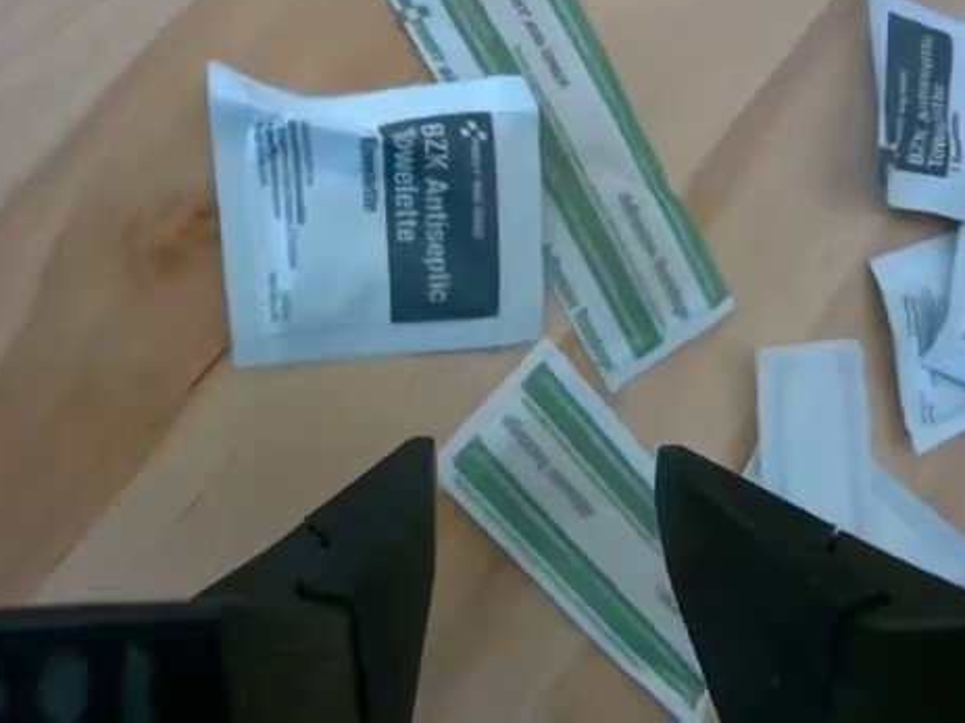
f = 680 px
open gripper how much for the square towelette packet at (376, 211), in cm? 5.6
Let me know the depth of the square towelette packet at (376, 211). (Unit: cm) 11.7
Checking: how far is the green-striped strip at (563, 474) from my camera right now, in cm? 13.5
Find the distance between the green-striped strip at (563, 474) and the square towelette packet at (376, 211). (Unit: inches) 2.4
